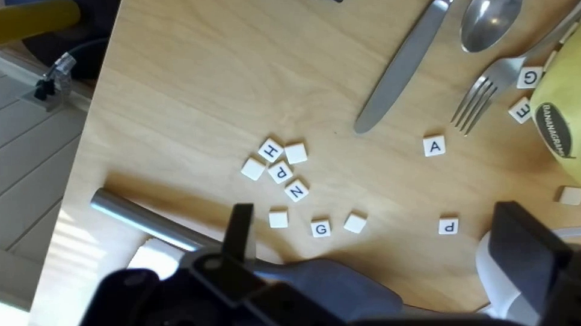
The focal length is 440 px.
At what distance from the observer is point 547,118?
1.234 feet

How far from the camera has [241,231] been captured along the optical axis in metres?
0.134

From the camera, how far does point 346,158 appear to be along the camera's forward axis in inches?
16.89

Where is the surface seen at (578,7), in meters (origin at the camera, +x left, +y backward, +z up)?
(-0.229, -0.349, 0.124)

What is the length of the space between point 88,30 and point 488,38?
3.266 ft

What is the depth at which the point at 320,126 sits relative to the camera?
415 millimetres

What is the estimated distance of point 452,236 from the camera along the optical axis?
0.462 m

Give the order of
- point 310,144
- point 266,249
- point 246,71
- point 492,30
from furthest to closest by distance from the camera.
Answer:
point 266,249 → point 310,144 → point 246,71 → point 492,30

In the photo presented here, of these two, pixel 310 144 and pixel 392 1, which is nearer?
pixel 392 1

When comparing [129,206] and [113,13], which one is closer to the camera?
[129,206]

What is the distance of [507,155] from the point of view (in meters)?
0.418

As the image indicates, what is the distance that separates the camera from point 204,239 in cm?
46.3

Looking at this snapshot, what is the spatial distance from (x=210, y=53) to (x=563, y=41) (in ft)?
0.980

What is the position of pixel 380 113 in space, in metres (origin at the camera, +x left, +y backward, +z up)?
(-0.082, -0.401, 0.045)

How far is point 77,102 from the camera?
1.152 m

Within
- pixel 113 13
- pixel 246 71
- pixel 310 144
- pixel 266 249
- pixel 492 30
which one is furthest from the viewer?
pixel 113 13

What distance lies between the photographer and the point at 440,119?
0.406 meters

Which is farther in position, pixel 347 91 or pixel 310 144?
pixel 310 144

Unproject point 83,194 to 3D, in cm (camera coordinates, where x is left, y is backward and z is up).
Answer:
(21.7, -46.4, -3.3)

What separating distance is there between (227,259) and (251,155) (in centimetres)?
31.8

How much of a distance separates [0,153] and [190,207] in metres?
0.633

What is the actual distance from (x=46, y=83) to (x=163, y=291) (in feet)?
3.800

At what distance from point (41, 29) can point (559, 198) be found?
3.228ft
